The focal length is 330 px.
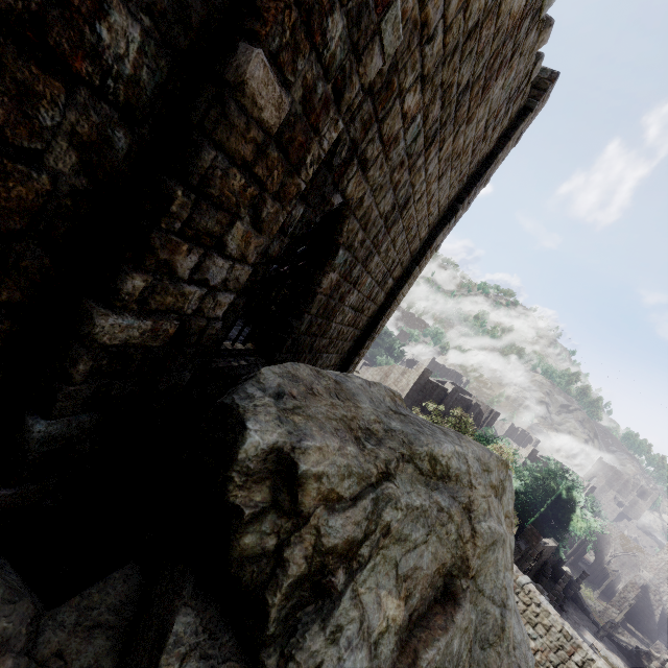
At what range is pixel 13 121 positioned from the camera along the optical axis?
1.63m

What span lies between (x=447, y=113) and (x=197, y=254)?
578 centimetres

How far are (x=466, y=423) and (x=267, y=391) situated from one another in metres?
28.8

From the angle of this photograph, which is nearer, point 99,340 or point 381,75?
point 99,340

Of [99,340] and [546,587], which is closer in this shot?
[99,340]

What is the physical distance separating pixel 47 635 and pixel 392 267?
360 inches

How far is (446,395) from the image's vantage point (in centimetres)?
3934

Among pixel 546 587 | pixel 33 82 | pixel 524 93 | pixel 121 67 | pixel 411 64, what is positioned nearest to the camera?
pixel 33 82

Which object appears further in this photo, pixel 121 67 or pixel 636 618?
pixel 636 618

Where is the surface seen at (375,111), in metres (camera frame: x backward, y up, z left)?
(-4.19, 2.80, -0.52)

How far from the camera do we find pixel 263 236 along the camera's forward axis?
10.7 ft

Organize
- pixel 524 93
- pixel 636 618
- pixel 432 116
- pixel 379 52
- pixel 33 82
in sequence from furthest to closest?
pixel 636 618, pixel 524 93, pixel 432 116, pixel 379 52, pixel 33 82

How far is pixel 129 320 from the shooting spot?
8.21ft

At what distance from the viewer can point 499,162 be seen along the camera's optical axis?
11.2 meters

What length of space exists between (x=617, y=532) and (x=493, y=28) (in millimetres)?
79151

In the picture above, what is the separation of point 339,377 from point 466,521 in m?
2.71

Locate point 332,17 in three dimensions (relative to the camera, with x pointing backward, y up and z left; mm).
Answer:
(-2373, 2251, 11)

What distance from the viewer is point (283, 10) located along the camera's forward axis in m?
2.07

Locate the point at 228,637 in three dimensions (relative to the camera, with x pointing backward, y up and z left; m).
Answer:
(-2.48, -2.25, 0.79)

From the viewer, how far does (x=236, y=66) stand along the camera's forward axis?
2111 millimetres

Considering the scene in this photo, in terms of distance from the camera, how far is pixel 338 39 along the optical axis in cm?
254

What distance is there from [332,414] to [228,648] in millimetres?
1949

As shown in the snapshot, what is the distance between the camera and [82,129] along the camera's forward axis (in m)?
1.87
